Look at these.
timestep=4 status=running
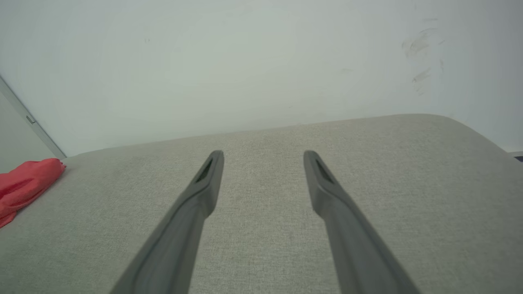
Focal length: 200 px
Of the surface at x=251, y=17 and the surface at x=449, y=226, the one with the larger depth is the surface at x=251, y=17.
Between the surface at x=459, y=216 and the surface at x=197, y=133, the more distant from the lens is the surface at x=197, y=133.
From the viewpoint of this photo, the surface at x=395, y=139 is 14.1 in away.
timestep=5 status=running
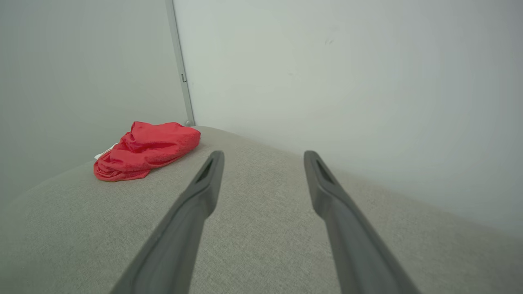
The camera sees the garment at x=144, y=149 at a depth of 16.9 in.
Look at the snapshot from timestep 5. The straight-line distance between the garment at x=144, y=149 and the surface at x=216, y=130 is 9.6 in.
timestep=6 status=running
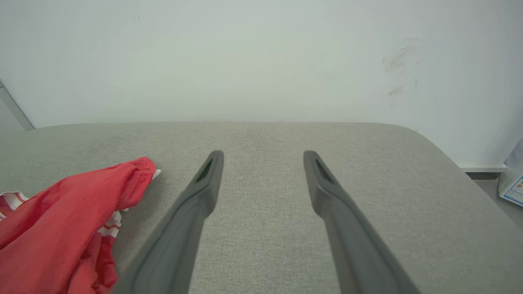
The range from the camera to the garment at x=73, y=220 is 7.7 in.
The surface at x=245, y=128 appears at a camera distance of 18.5 in.
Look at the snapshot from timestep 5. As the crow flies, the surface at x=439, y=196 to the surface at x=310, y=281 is 17.7 in.
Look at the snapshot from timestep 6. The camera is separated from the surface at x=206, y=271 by 8.4 in.
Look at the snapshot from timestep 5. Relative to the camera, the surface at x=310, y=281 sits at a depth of 8.8 in.
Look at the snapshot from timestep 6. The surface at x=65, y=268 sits 6.8 in from the camera.
